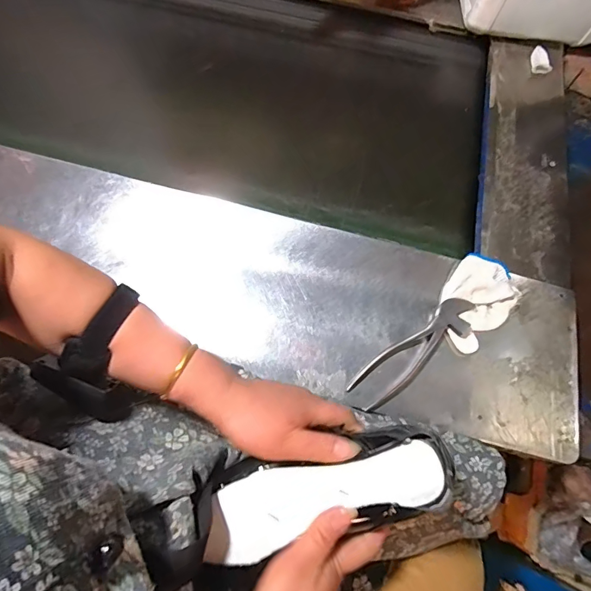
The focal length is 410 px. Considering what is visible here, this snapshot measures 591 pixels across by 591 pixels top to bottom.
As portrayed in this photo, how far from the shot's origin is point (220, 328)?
1.730ft

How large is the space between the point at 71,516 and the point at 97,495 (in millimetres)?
29

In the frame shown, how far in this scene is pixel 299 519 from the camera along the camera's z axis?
0.356 meters

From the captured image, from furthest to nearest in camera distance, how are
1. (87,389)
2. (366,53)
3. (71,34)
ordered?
(71,34) > (366,53) > (87,389)

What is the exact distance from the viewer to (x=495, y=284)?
53.6 cm

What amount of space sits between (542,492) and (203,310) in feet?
2.735

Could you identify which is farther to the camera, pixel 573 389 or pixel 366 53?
pixel 366 53

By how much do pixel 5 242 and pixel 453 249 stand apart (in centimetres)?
53.1

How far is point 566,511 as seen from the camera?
34.71 inches

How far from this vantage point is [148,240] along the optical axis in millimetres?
546

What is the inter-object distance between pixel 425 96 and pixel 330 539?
667 millimetres

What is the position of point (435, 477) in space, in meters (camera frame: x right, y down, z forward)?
(0.117, 0.150, 0.359)

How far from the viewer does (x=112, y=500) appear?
271mm

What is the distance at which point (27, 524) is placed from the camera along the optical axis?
0.649 ft

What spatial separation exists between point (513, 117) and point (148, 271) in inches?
24.79

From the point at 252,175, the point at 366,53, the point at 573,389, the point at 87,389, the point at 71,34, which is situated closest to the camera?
the point at 87,389

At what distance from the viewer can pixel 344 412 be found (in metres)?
0.399

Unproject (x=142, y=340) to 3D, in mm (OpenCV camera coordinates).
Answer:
(-127, 36, 343)

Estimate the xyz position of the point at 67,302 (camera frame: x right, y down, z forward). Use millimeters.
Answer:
(-177, 4, 320)

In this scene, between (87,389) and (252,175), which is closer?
(87,389)

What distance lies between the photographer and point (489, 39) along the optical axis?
729mm

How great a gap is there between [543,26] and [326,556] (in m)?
0.859

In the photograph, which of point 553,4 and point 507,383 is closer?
point 507,383
